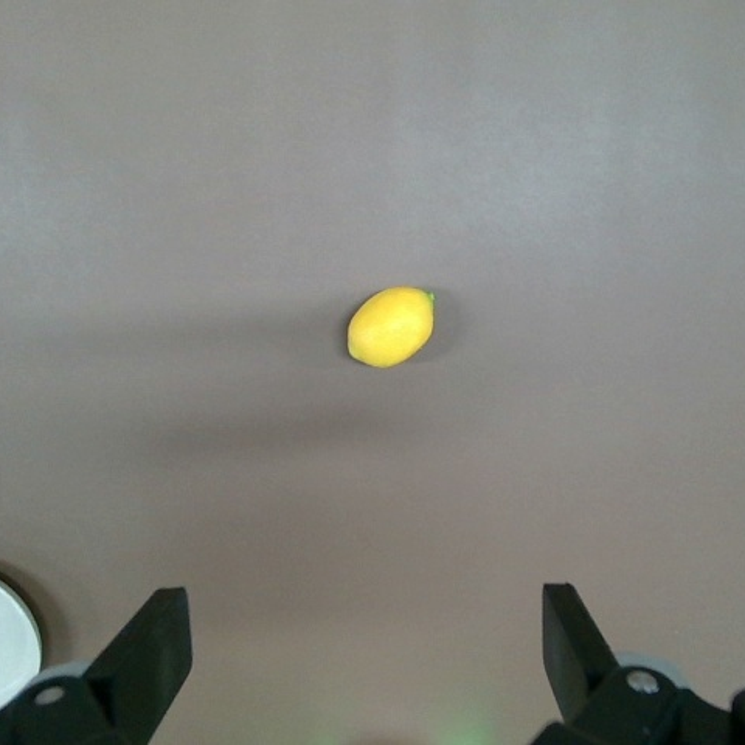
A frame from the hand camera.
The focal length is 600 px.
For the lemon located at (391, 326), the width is 0.07 m.
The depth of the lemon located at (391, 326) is 0.53 m.
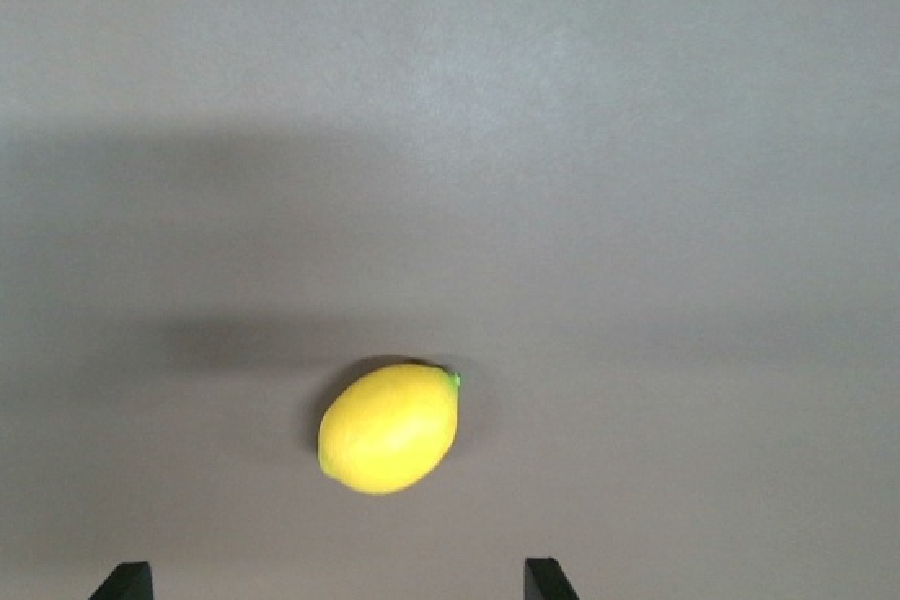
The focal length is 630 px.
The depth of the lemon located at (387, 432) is 0.33 m.
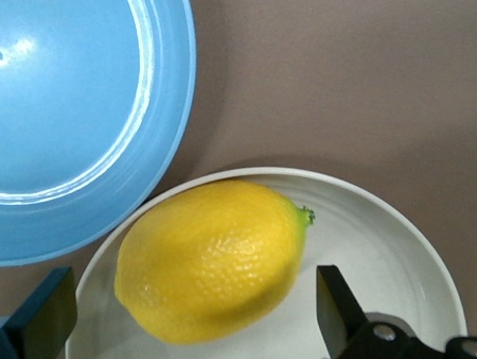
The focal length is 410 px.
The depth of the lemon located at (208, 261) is 0.16 m.
